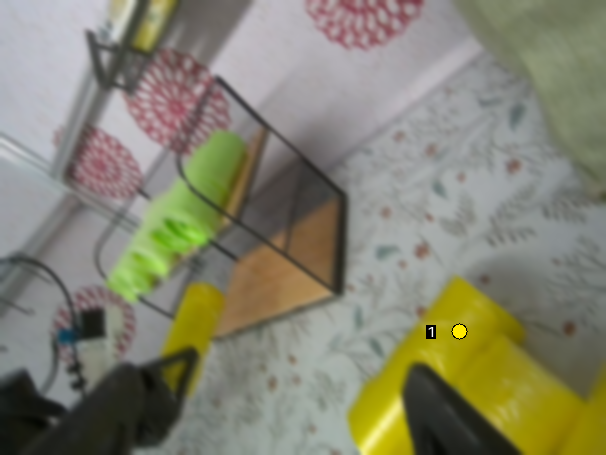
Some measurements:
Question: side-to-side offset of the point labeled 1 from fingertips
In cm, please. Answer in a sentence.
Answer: The horizontal offset in the image from the tool tip to the point labeled 1 is 13 cm to the right.

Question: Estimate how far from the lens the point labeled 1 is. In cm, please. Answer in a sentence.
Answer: The estimated depth of the point labeled 1 from the camera is 21 cm.

